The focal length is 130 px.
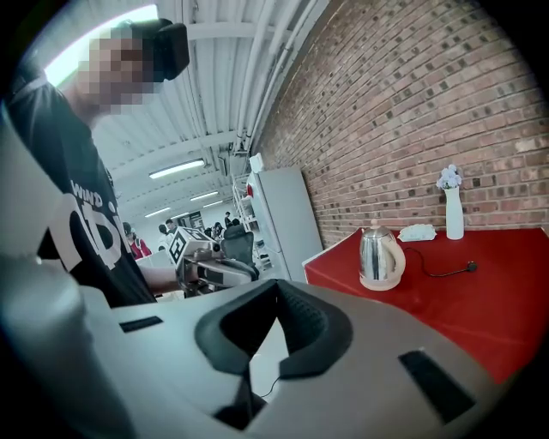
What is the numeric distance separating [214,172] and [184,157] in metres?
1.52

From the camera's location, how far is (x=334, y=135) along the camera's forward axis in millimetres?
915

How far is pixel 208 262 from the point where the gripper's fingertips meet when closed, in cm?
16.7

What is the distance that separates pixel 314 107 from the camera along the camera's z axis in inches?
37.66

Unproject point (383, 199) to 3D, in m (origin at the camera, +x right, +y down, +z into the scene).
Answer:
(0.737, -0.117, 0.720)

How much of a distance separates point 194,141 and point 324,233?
9.508 ft

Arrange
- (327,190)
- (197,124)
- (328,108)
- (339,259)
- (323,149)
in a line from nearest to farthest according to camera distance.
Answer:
1. (339,259)
2. (328,108)
3. (323,149)
4. (327,190)
5. (197,124)

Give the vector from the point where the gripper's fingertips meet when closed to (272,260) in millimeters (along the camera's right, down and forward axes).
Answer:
(-26, 508, 1501)

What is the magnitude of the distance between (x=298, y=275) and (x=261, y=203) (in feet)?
2.90

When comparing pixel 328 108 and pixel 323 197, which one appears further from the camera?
pixel 323 197

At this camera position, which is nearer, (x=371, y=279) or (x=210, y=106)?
(x=371, y=279)

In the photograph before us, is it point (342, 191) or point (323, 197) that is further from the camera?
point (323, 197)

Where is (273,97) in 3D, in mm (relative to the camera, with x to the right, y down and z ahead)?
(-24, -1653, 1413)

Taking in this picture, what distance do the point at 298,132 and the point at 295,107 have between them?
291 millimetres

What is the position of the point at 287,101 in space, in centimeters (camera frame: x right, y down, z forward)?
(15.3, -136.8, 123.3)

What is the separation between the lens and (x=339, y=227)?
3.983ft

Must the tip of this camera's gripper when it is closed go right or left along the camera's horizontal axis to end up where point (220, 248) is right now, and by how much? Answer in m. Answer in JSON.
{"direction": "left", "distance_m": 0.116}

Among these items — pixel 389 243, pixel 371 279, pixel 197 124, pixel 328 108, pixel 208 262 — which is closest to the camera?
pixel 208 262

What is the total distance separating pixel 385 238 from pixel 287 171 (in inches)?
47.41

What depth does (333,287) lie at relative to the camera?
504 millimetres

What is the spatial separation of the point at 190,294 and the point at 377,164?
3.585 ft

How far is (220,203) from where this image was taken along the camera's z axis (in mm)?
4619

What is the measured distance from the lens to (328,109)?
2.750 ft

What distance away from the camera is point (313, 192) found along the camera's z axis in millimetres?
1431

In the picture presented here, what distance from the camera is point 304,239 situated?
1.40 m

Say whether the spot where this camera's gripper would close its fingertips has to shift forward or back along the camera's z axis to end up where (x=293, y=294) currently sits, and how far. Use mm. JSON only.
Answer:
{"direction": "back", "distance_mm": 21}

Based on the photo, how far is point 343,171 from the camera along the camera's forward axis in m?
0.97
